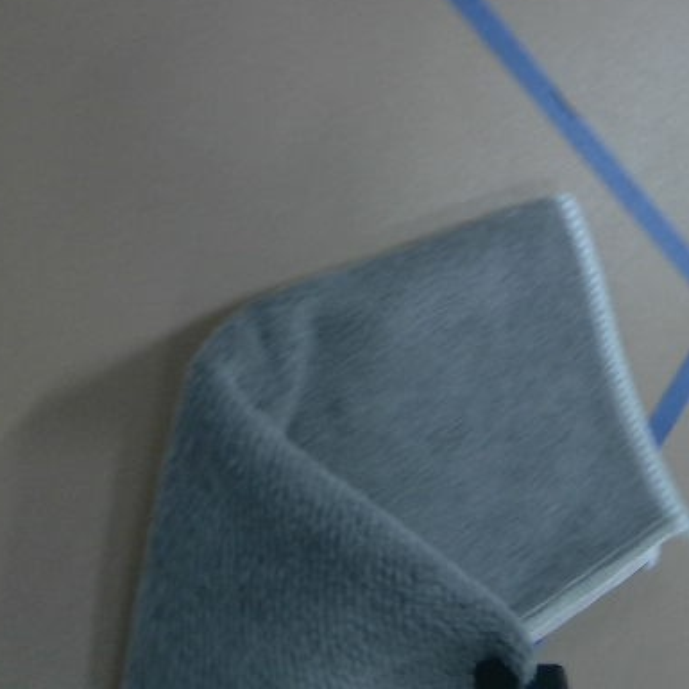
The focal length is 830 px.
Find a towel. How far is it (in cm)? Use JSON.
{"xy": [416, 473], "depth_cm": 22.6}
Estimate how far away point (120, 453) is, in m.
0.20
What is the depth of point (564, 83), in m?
0.27
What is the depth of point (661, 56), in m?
0.29
